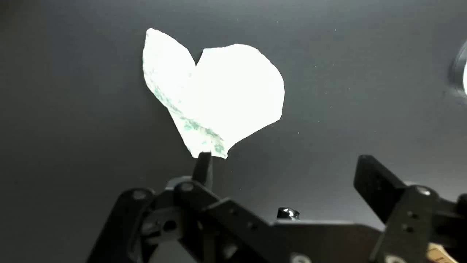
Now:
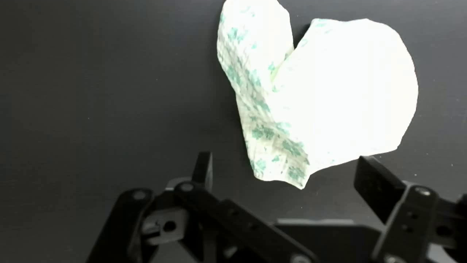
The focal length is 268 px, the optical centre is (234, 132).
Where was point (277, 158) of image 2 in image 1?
[205, 141]
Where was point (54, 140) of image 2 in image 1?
[39, 163]
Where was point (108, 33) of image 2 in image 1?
[67, 80]
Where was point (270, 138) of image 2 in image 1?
[197, 129]
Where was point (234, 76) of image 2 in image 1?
[159, 95]
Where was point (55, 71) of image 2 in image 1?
[31, 113]
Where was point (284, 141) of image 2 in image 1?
[206, 129]
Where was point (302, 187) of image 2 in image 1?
[225, 157]
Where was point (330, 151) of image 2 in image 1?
[238, 129]
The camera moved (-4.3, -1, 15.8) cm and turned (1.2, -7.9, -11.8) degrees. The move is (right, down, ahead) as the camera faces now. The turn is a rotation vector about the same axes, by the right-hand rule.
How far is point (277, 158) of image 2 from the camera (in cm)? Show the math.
Same point in image 1: (205, 141)
Lens distortion: small
Corrected for the turn = (205, 141) rotated by (-1.2, 7.9, 11.8) degrees = (240, 144)
Disparity in x = 240 − 277 = -37 px
Pixels from centre = 240 − 234 = 6 px
Depth = (focal length × move right − pixels from centre × move ahead) ÷ disparity = (268 × (-4.3) − 6 × 15.8) ÷ (-37) = (-1152.4 − 94.8) ÷ (-37) = -1247.2 ÷ (-37) = 33.7 cm
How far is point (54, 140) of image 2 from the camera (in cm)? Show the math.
Same point in image 1: (39, 163)
Lens distortion: small
Corrected for the turn = (39, 163) rotated by (-1.2, 7.9, 11.8) degrees = (88, 132)
Disparity in x = 88 − 54 = 34 px
Pixels from centre = 88 − 234 = -146 px
Depth = (focal length × move right − pixels from centre × move ahead) ÷ disparity = (268 × (-4.3) − (-146) × 15.8) ÷ 34 = (-1152.4 − (-2306.8)) ÷ 34 = 1154.4 ÷ 34 = 34.0 cm
